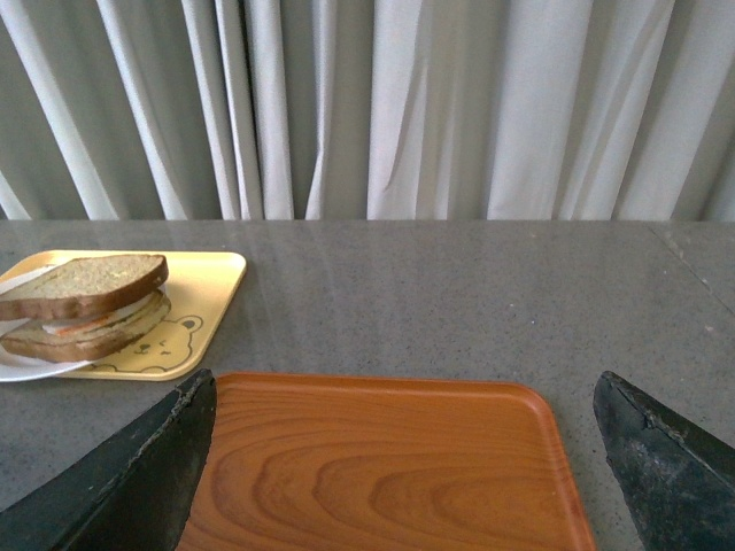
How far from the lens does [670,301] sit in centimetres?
51.5

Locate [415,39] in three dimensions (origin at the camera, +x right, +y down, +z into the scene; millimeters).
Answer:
(56, -284, 535)

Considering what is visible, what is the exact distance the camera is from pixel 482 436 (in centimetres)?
36.7

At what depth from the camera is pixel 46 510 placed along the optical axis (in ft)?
0.199

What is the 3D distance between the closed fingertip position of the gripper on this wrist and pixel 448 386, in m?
0.324

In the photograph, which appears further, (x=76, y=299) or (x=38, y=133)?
(x=38, y=133)

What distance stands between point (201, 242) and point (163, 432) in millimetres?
615

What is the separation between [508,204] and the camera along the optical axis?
2.211ft

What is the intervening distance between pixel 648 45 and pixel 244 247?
0.562 meters

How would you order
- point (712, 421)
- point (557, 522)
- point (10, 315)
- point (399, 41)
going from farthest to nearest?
point (399, 41) → point (10, 315) → point (712, 421) → point (557, 522)

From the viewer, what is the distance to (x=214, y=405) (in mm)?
99

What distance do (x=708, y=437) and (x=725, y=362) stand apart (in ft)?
1.508

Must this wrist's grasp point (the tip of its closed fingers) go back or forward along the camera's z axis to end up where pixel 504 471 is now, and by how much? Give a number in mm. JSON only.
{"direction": "forward", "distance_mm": 241}

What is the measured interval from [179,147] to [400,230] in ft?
1.151

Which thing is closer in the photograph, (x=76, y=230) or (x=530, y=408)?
(x=530, y=408)

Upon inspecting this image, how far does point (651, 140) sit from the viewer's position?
2.023 feet

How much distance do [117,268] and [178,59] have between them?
33.1cm

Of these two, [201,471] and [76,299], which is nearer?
[201,471]

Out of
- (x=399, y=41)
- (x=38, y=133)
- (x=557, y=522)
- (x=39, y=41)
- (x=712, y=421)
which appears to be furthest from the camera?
(x=38, y=133)

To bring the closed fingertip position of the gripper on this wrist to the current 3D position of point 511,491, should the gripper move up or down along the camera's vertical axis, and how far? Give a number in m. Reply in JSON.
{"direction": "down", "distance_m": 0.130}

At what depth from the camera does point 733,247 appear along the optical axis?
0.608 m

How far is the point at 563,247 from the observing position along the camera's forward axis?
0.618 m

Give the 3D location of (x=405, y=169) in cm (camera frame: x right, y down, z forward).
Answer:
(5.4, -15.7, 64.5)

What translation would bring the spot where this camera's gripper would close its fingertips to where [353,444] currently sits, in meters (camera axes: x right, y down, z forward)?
(-0.019, 0.108, 0.263)

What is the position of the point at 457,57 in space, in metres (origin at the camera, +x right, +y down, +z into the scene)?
(0.112, -0.279, 0.569)

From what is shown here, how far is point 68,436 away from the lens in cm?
38.1

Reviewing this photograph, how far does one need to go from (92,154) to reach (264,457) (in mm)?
559
